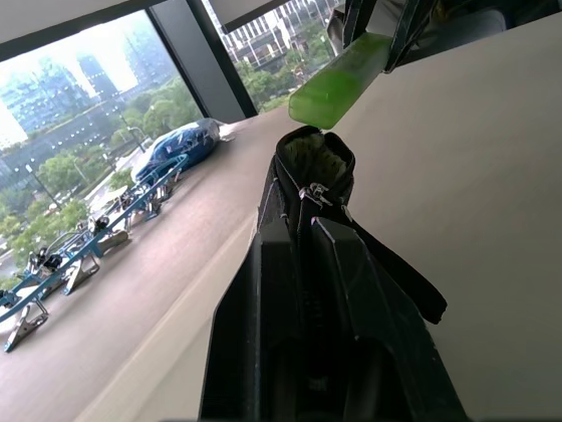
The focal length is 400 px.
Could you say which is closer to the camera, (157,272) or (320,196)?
(320,196)

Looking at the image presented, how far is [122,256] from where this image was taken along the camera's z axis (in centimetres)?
43.9

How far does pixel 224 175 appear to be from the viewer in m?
0.52

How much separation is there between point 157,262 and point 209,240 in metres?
0.06

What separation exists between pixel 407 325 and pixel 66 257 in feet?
1.53

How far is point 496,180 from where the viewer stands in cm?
26.4

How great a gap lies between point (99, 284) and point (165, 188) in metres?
0.19

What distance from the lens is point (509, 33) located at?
50.0 centimetres

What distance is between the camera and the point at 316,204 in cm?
11.5

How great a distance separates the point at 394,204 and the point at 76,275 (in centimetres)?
34.9

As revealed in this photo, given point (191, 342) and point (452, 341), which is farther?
point (191, 342)

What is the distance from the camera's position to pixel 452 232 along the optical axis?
0.24 metres

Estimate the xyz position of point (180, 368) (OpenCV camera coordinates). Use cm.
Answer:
(-6.2, 9.7, 24.0)

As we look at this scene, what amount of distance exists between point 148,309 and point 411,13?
0.28 meters

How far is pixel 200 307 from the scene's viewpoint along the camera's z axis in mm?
286

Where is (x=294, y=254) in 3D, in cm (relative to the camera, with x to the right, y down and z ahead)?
(0.2, 0.8, 7.6)

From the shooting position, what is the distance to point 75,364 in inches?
11.54

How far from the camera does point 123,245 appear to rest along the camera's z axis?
1.525ft

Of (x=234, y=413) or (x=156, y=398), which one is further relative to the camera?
(x=156, y=398)

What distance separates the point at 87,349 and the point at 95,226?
20.1 cm

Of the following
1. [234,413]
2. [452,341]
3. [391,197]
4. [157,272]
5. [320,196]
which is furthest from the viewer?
[157,272]

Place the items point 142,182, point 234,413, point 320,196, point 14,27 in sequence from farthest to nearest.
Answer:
point 14,27, point 142,182, point 320,196, point 234,413

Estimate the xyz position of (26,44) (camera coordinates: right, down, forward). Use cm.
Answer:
(-56.1, -36.8, 85.2)
